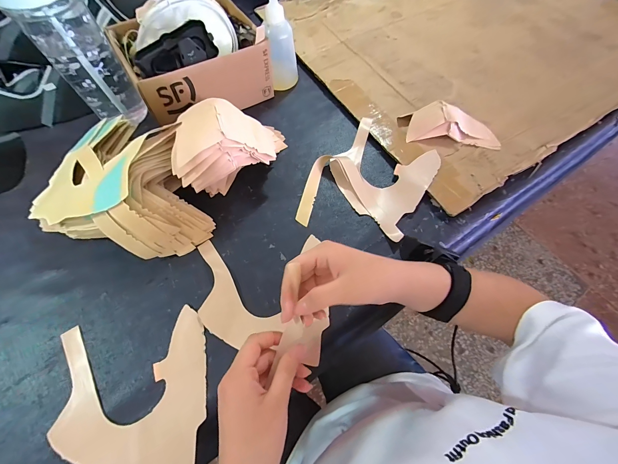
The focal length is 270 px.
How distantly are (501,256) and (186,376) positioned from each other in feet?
4.462

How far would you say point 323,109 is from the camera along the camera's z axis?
0.492 m

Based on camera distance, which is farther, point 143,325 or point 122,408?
point 143,325

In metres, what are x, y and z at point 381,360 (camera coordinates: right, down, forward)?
(0.129, 0.228, 0.478)

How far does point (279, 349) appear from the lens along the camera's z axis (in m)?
0.263

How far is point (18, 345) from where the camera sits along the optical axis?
12.18 inches

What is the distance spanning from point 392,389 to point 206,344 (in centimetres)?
28.2

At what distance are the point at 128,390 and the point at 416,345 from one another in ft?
3.234

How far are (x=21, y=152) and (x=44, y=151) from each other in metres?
0.031

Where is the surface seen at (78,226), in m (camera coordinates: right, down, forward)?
(-0.278, -0.007, 0.323)

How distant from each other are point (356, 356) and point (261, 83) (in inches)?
20.08

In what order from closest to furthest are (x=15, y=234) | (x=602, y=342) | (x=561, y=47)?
1. (x=602, y=342)
2. (x=15, y=234)
3. (x=561, y=47)

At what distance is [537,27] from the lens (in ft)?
1.965

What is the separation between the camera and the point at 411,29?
56.7cm

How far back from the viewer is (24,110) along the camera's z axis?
1.444ft

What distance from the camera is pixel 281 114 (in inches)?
18.98

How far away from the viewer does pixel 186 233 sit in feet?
1.159

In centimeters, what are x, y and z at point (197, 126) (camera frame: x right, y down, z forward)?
(-12.7, -12.0, 30.6)

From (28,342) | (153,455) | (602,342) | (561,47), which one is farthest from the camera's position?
(561,47)

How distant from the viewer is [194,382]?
296 mm

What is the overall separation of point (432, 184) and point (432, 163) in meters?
0.039

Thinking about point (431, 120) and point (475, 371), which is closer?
point (431, 120)

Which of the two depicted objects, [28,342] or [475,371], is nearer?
[28,342]
